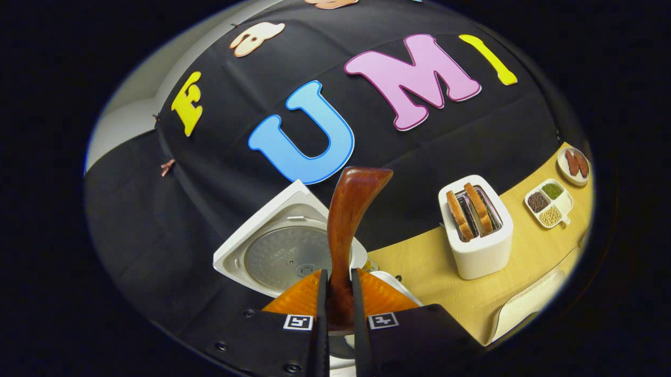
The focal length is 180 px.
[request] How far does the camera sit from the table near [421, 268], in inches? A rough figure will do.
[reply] 15 inches.
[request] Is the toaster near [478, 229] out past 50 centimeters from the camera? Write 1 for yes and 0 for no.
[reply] 0
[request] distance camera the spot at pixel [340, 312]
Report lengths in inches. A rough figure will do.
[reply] 4 inches.
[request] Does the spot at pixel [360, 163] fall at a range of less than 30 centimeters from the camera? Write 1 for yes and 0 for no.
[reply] 0
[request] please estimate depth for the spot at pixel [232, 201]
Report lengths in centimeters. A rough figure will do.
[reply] 56 centimeters.
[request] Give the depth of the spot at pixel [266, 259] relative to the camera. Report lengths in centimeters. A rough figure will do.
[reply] 25 centimeters.
